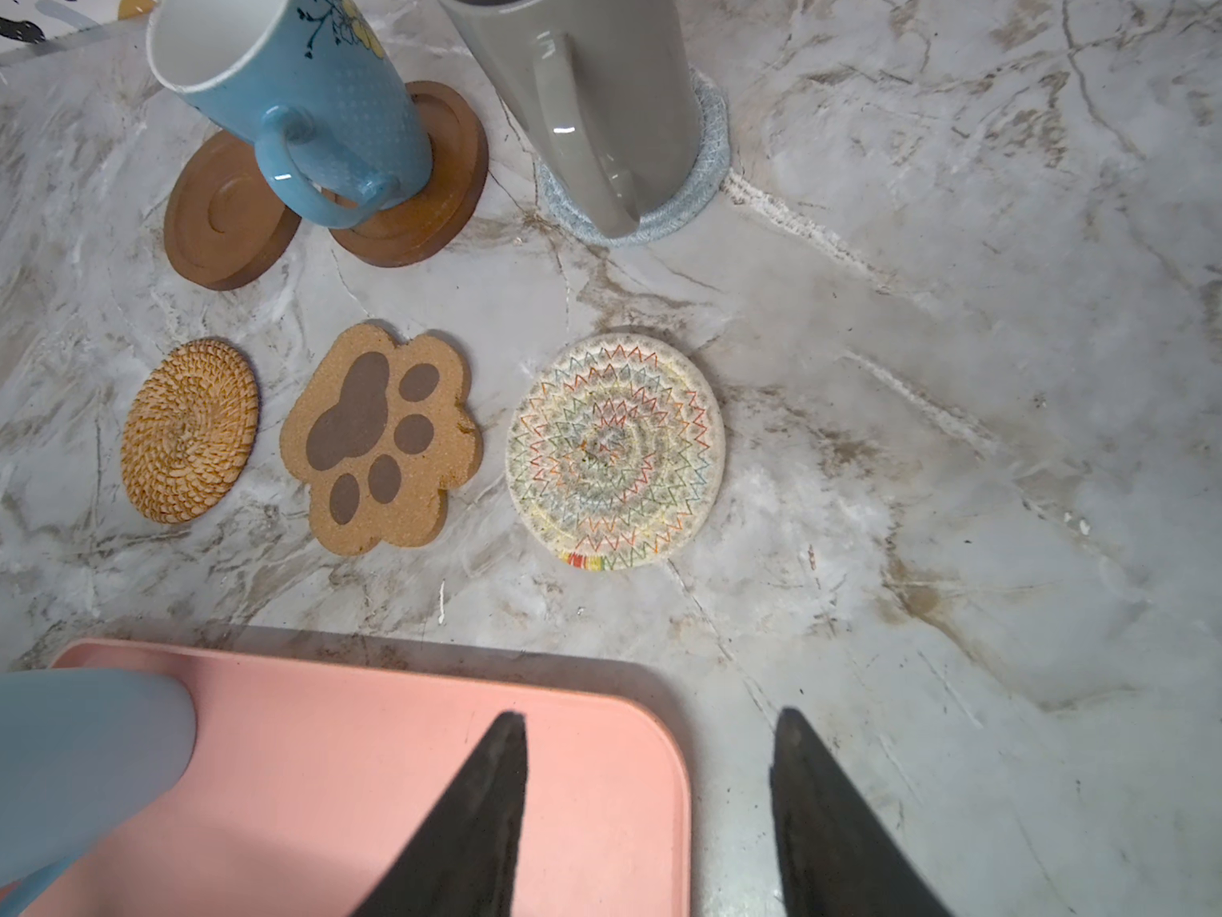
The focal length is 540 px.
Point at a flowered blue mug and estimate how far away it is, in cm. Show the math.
Position in the image: (263, 42)
Endpoints: (240, 137), (360, 13)
Span in the image = √((360 - 240)² + (137 - 13)²) = 173 px
Actual span ≈ 7.3 cm
Distance from the camera = focal length × actual span / span in the image = 540 × 7.3 / 173 = 22.8 cm
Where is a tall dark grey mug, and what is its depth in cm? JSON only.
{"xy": [567, 25], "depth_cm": 17.0}
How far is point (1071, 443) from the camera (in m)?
0.207
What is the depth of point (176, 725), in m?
0.276
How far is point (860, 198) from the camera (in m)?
0.248
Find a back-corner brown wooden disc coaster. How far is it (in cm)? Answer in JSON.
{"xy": [231, 228], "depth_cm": 35.0}
